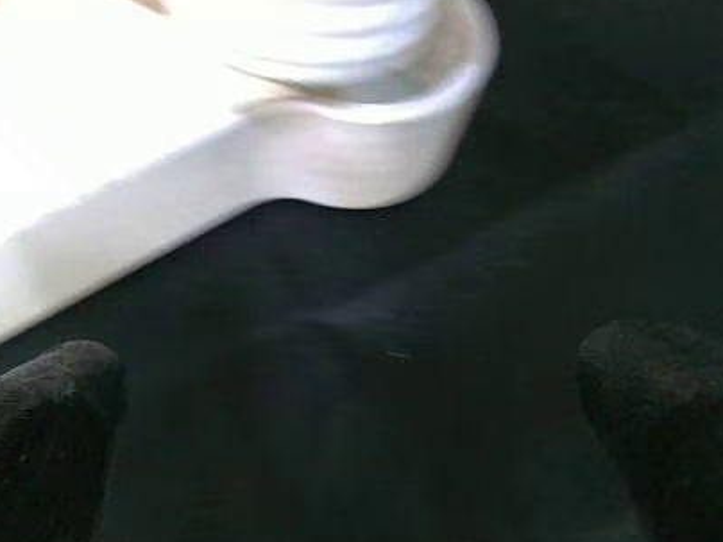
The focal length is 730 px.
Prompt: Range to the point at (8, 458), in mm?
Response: 69 millimetres

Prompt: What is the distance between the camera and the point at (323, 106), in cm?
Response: 15.4 centimetres

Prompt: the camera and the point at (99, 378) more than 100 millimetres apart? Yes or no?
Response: no

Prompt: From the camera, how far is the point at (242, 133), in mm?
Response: 162 millimetres

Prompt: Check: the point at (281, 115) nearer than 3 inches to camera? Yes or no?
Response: no

